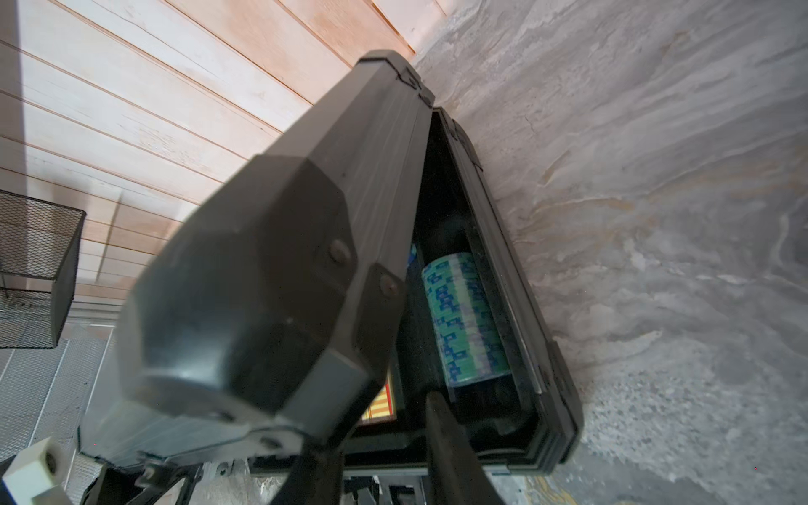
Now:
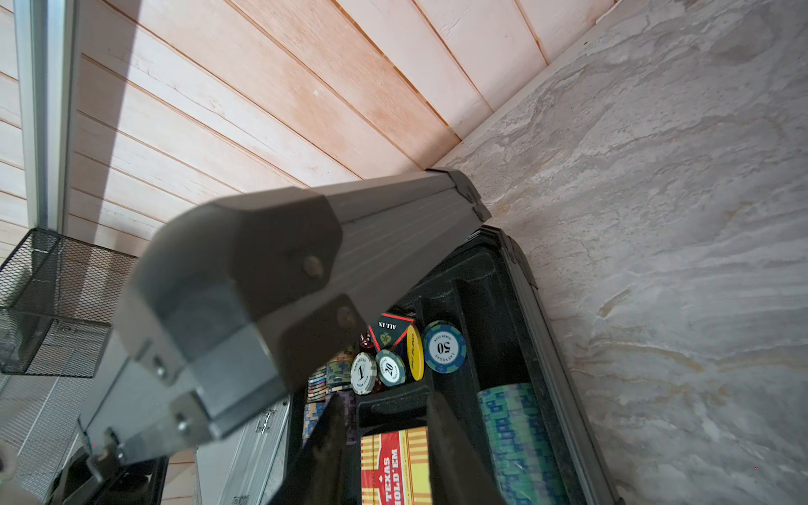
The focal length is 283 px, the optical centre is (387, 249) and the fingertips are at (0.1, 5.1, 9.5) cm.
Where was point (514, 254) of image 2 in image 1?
[456, 133]
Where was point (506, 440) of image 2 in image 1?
[444, 305]
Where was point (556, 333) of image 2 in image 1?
[501, 212]
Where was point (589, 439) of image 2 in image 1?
[528, 301]
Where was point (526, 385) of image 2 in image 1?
[466, 254]
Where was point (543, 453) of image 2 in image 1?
[479, 310]
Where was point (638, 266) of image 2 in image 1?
[577, 126]
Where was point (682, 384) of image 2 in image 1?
[614, 226]
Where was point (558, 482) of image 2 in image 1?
[494, 333]
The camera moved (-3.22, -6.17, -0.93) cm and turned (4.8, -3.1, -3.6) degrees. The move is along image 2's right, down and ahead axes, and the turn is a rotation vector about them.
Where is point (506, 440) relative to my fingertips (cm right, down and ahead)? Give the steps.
In image 1: (444, 305)
Lens distortion: small, but non-square pixels can throw off triangulation
Estimated depth ≈ 17.3 cm
Right of the camera ≈ 7.3 cm
Down from the camera ≈ 11.0 cm
From the fingertips = (right, down, depth) - fingertips = (7.3, 11.0, 17.3) - (0.1, 5.1, 9.5) = (7.2, 5.9, 7.8) cm
If I closed now, would that point be between the fingertips? no
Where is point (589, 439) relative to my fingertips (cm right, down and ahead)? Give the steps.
In image 1: (528, 301)
Lens distortion: small
With the camera's turn undone = (528, 301) rotated by (-4.8, 3.1, 3.6) degrees = (546, 338)
Disparity in y = 338 - 439 = -101 px
Pixels from centre = 338 - 249 = 89 px
Depth = (focal length × move down - pixels from centre × move ahead) / disparity = (283 × (-6.17) - 89 × (-0.93)) / (-101) = (-1746.11 - (-82.77)) / (-101) = -1663.34 / (-101) = 16.5 cm
Right of the camera ≈ 11.8 cm
Down from the camera ≈ 10.4 cm
From the fingertips = (right, down, depth) - fingertips = (11.8, 10.4, 16.5) - (0.1, 5.1, 9.5) = (11.7, 5.3, 7.0) cm
If I closed now, would that point be between the fingertips? no
